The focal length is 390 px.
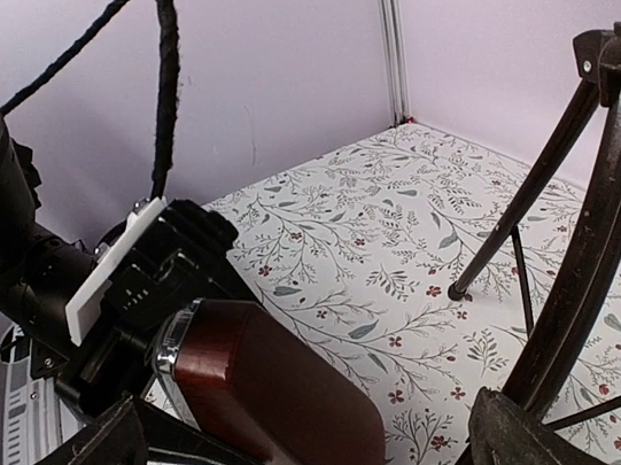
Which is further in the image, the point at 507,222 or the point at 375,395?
the point at 375,395

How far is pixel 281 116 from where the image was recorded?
0.74m

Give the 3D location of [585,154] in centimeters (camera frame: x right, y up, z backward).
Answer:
(43.2, 11.9, -50.1)

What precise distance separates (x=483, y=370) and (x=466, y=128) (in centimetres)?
53.7

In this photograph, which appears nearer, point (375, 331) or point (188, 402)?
point (188, 402)

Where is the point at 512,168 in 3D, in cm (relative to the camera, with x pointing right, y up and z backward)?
(33.8, 10.5, -59.0)

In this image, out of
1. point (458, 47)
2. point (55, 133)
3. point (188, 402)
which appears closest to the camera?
point (188, 402)

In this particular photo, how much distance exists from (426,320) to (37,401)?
449mm

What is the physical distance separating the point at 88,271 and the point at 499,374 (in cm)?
33.2

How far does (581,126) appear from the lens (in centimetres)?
15.4

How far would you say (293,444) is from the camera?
154mm

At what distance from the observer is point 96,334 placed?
154 mm

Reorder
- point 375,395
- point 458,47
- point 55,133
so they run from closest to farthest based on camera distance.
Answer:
1. point 375,395
2. point 55,133
3. point 458,47

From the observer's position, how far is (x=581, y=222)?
111 millimetres

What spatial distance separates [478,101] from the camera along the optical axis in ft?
2.17

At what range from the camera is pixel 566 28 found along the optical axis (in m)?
0.44

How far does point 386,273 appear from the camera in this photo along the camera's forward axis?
1.470 feet

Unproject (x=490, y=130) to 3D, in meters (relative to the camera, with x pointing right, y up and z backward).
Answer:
(0.337, 0.189, -0.662)

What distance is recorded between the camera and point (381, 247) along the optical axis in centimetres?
48.8

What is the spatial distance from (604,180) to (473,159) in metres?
0.57

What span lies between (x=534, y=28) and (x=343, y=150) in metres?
0.42

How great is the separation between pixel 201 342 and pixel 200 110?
602 millimetres

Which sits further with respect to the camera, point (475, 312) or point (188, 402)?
point (475, 312)
